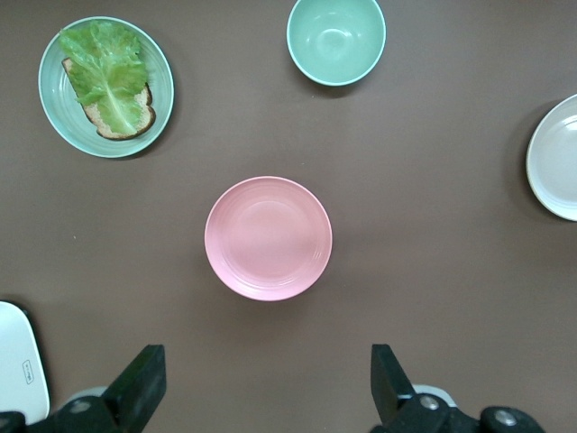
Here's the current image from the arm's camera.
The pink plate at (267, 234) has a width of 19.7cm.
